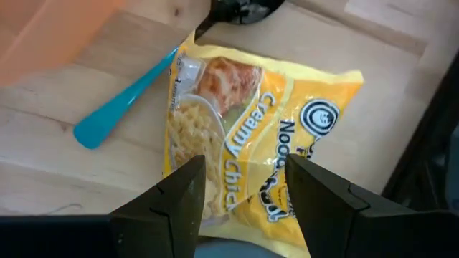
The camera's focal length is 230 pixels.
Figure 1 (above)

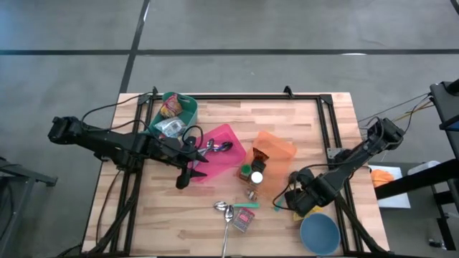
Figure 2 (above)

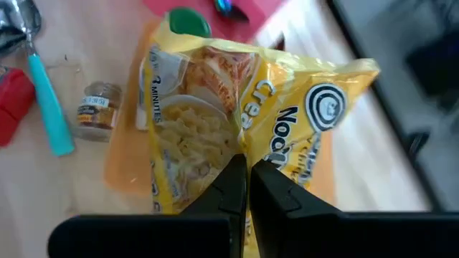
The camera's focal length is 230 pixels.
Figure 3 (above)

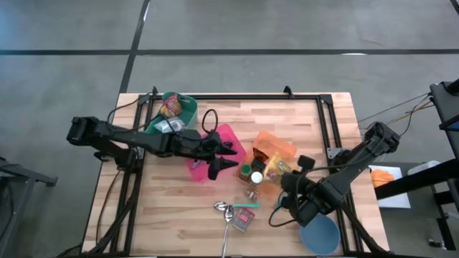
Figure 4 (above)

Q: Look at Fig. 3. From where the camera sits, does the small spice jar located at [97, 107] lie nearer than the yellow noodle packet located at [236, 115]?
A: no
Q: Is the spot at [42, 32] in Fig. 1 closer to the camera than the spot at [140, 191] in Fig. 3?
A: yes
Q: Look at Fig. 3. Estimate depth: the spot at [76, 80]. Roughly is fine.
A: 26cm
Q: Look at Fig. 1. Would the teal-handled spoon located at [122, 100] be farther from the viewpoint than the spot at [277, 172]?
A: yes
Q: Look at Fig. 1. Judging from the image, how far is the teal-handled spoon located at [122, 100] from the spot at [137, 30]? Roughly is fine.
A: 5cm
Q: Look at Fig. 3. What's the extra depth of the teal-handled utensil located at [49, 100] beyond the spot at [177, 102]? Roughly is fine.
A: 12cm
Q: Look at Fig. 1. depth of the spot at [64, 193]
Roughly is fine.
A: 19cm
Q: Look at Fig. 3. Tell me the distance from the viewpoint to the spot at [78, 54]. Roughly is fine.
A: 27cm
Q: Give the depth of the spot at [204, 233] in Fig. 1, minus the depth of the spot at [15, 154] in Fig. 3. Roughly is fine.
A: -7cm
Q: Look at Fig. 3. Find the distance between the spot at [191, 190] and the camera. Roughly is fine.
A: 11cm
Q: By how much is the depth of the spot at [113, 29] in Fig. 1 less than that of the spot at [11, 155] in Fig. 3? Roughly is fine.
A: 6cm
